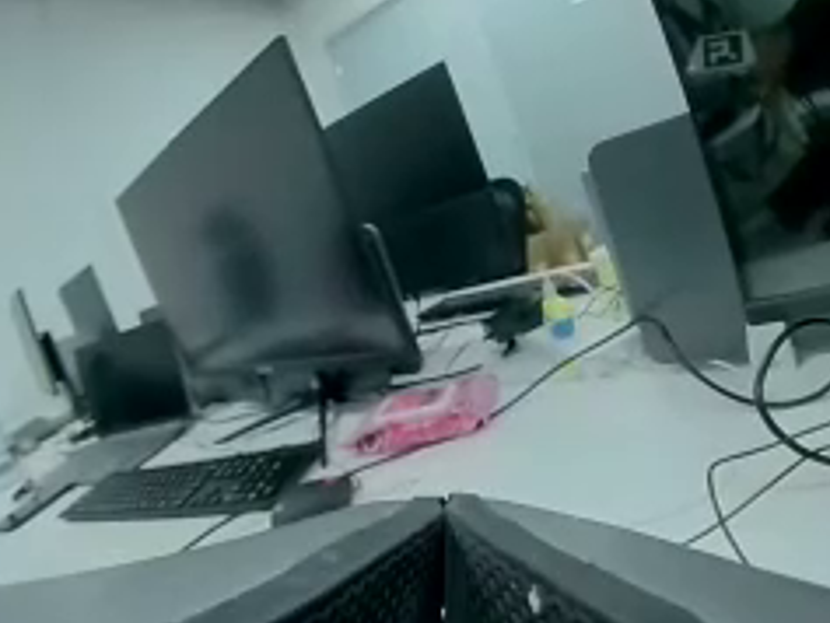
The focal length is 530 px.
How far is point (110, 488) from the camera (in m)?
0.67
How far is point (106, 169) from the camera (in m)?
2.47
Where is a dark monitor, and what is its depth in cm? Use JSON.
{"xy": [260, 264], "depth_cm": 63.9}
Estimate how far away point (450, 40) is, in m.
3.09
